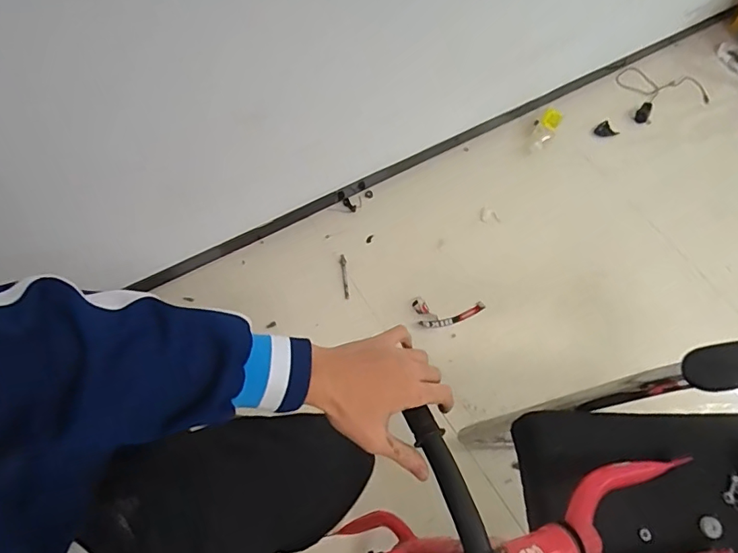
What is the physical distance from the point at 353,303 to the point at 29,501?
2.658 ft

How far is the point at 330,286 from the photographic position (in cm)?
115.4

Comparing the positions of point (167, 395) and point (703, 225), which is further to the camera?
point (703, 225)

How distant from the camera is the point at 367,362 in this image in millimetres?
456

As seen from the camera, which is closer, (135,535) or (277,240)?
(135,535)

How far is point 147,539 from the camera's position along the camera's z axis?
0.471 m

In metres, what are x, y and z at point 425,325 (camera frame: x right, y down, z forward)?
(0.128, 0.112, 1.154)

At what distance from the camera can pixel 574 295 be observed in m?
1.224

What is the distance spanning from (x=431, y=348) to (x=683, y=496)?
0.584 m

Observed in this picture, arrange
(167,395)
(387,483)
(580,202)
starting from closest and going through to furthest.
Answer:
(167,395) → (387,483) → (580,202)

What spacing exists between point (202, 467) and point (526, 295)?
35.67 inches

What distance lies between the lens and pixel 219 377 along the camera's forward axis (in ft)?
1.252

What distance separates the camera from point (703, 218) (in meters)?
1.471

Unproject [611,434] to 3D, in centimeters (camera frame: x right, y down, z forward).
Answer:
(29.5, 19.2, 62.3)

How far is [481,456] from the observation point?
1.043 metres

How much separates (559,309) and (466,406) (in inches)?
13.21

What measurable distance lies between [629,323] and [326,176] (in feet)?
2.536

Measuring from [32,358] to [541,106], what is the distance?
148.5cm

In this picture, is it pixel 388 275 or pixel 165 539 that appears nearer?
pixel 165 539

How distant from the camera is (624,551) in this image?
555 millimetres

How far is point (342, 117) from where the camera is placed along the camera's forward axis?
0.925 meters

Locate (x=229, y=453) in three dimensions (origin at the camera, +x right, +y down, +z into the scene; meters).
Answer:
(-0.151, 0.192, 0.536)

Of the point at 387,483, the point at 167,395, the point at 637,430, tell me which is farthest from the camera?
the point at 387,483
